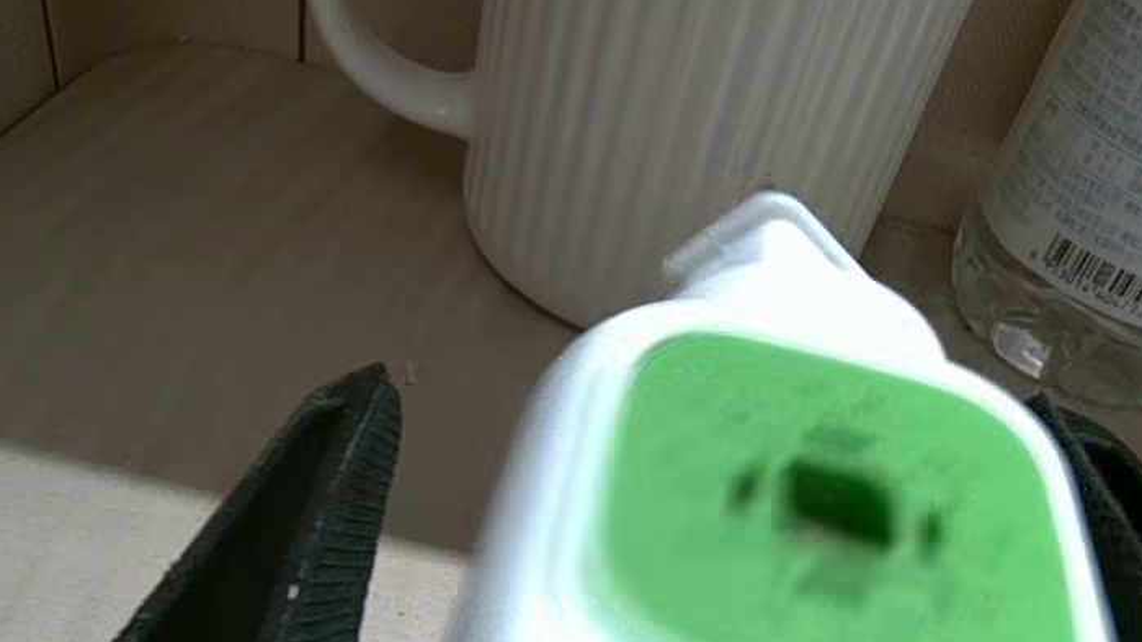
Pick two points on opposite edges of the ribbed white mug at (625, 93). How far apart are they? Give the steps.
True size ≈ 12.3 cm
Edges: (368, 93), (928, 93)
Size in pixels = 928 − 368 = 560 px
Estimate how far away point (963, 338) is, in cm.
25.4
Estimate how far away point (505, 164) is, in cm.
22.2
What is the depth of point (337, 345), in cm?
21.7
